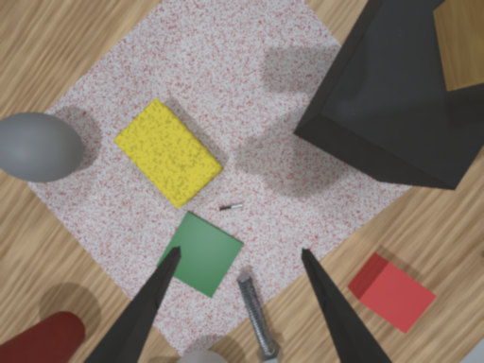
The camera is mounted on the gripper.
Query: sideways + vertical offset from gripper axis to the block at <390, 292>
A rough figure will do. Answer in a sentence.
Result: Centering the claw on the block at <390, 292> means moving it 0.15 m to the right and 0.10 m down.
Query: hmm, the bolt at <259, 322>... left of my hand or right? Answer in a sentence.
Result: To reach the bolt at <259, 322>, the hand has to go right.
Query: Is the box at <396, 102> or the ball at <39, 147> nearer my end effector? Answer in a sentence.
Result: Of the box at <396, 102> and the ball at <39, 147>, the one with less distance to the fingertips is the box.
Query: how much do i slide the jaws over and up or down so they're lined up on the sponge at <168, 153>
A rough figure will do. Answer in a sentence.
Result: Aligning the claw with the sponge at <168, 153> in the tool frame takes 0.07 m to the left and 0.03 m up.
